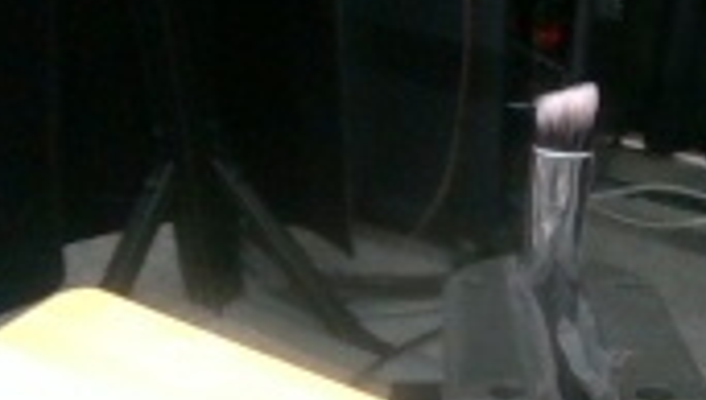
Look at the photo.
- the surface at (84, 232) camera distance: 148.1cm
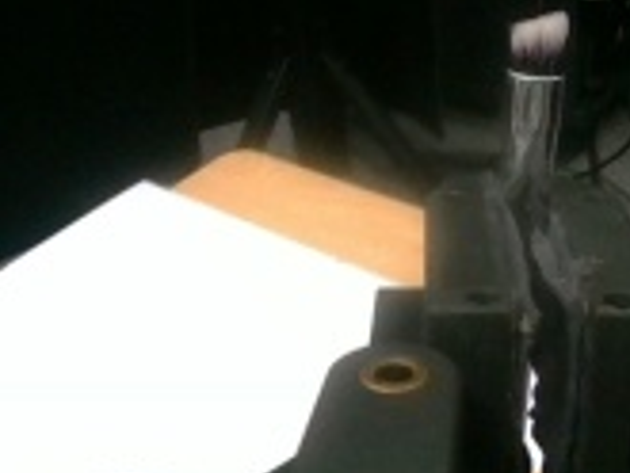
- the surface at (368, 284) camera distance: 53.0cm
